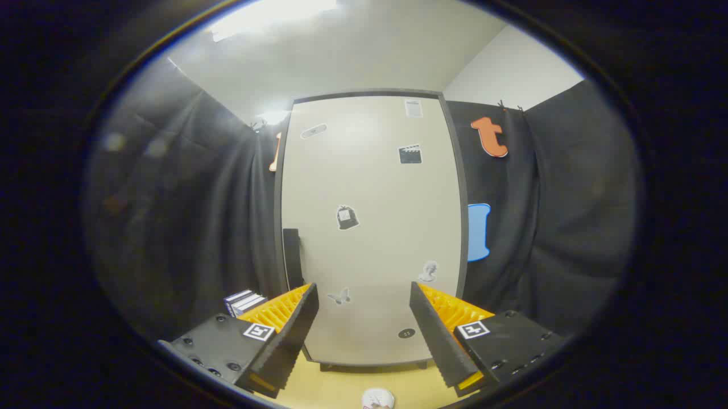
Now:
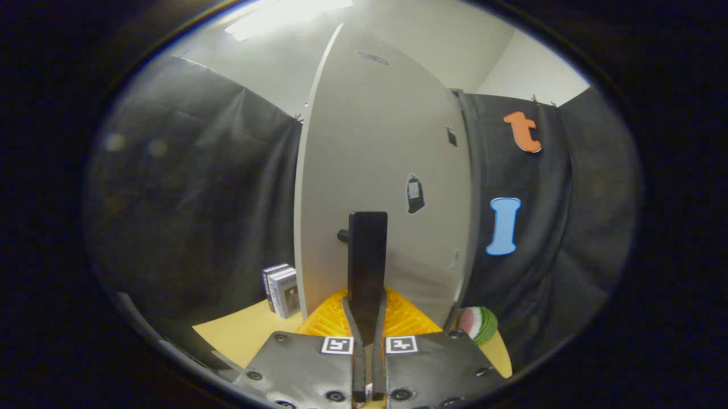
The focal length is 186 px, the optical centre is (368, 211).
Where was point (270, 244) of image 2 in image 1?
[228, 269]
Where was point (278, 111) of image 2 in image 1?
[233, 118]
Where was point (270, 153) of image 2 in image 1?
[224, 166]
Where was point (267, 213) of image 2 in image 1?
[223, 231]
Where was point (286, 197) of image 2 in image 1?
[241, 213]
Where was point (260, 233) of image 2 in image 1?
[218, 253]
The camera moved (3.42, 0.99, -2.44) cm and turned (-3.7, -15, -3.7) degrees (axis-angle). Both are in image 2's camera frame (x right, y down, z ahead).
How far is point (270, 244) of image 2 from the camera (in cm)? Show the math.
Match in image 1: (228, 269)
Lens distortion: too large to triangulate
Depth by eye ≈ 94.5 cm
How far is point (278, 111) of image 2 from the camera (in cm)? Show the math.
Match in image 1: (233, 118)
Lens distortion: too large to triangulate
Depth by eye ≈ 88.9 cm
